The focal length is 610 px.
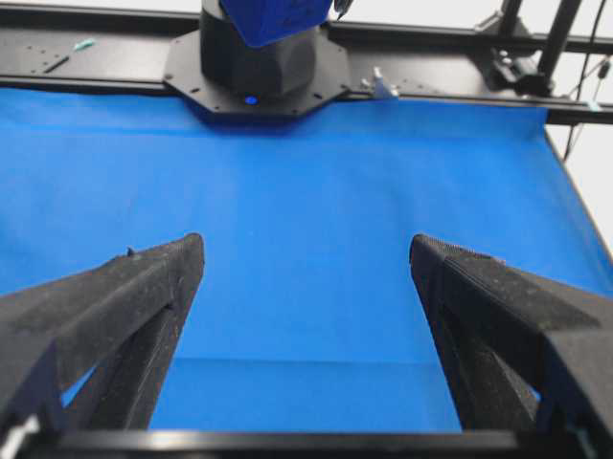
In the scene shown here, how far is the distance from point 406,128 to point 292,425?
351 millimetres

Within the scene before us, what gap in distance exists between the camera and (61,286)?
116 mm

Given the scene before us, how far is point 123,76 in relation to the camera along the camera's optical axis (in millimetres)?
681

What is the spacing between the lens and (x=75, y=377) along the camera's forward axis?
9.7cm

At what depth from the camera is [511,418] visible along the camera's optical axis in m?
0.121

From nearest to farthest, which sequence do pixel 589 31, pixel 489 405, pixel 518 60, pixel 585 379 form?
pixel 585 379
pixel 489 405
pixel 518 60
pixel 589 31

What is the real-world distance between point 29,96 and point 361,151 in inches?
13.56

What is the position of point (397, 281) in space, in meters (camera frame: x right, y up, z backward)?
(0.081, -0.045, -0.491)

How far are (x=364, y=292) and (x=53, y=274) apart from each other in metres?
0.243

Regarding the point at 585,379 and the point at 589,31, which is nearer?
the point at 585,379

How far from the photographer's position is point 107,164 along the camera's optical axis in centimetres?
56.8

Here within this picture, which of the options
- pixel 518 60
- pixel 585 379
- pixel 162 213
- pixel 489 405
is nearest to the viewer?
pixel 585 379

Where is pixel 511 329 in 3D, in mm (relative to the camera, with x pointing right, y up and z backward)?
(35, -17, -98)

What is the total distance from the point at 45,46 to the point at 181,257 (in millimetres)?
667

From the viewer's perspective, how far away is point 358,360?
0.435m

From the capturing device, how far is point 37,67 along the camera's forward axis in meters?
0.679

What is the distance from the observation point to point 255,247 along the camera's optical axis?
0.506m

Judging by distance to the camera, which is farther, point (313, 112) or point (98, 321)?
point (313, 112)

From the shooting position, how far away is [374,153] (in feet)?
1.997

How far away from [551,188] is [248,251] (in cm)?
30.4

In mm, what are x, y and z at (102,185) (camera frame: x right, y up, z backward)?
(-174, 36, -548)

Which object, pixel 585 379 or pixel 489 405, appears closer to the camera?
pixel 585 379

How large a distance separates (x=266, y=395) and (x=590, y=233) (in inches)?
13.14
